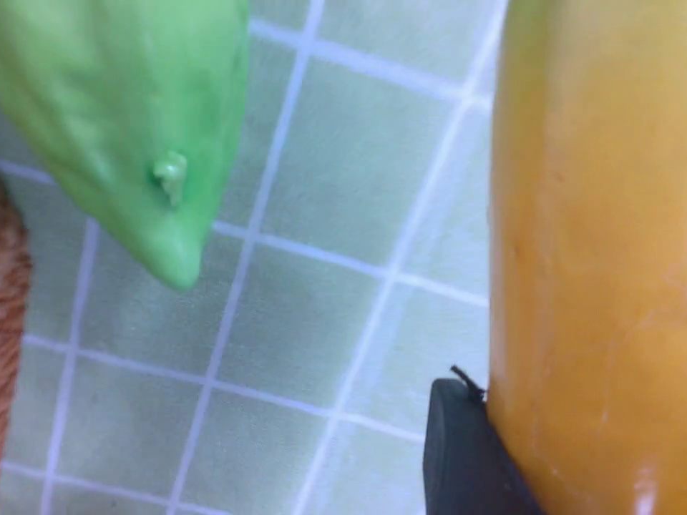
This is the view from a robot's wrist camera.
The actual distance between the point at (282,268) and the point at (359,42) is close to 58 millimetres.
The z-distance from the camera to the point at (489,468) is 89 millimetres.
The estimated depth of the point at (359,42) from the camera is 143 millimetres.
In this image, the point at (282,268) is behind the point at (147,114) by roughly 65 millimetres.
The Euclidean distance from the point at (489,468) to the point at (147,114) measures 72 millimetres.
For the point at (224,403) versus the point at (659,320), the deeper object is the point at (224,403).
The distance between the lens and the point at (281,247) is 162 millimetres.
